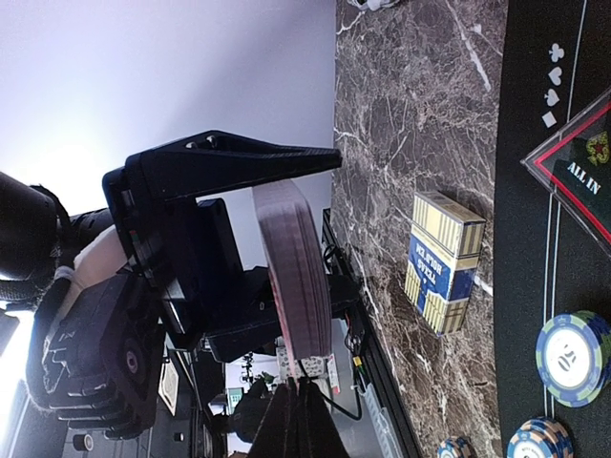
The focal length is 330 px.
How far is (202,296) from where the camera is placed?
156 millimetres

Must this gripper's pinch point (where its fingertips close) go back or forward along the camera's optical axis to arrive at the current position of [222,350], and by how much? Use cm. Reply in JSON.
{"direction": "forward", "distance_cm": 5.8}

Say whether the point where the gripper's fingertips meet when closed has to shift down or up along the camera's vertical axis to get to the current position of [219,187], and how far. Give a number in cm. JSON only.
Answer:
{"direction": "up", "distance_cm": 6.9}

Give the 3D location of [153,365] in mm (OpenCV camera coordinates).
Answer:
(-49, 47, 98)

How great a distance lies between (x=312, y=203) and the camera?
2.233ft

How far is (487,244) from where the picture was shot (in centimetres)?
18.3

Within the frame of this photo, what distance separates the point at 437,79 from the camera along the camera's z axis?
213 mm

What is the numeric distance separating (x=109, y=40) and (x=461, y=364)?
0.652 metres

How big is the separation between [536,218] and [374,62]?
0.265 m

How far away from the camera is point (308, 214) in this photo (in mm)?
97

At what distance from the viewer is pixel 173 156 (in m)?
0.120

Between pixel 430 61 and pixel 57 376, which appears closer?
pixel 57 376

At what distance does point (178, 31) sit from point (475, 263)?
21.00 inches

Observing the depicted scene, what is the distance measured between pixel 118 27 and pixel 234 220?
44.1 centimetres

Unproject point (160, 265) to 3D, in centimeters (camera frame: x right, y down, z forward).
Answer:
(-6.0, 1.6, 13.6)

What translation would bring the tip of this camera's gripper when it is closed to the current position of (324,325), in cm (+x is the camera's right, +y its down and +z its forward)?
(0.9, -2.0, 1.3)

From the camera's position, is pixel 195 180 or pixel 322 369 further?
pixel 322 369

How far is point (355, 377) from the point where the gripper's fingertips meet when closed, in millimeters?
458

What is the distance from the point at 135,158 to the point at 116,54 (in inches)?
19.22

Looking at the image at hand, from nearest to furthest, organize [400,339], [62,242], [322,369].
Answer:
[62,242] < [400,339] < [322,369]

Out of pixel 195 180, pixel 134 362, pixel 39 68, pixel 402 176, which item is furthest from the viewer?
pixel 39 68

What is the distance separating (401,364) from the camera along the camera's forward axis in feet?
1.082

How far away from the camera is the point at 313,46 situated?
496mm

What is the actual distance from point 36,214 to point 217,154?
0.107 m

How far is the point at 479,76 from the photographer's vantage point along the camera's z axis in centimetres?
16.6

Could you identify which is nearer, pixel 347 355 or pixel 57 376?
pixel 57 376

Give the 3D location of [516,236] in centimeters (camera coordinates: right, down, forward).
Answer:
(12.1, 0.4, 15.3)
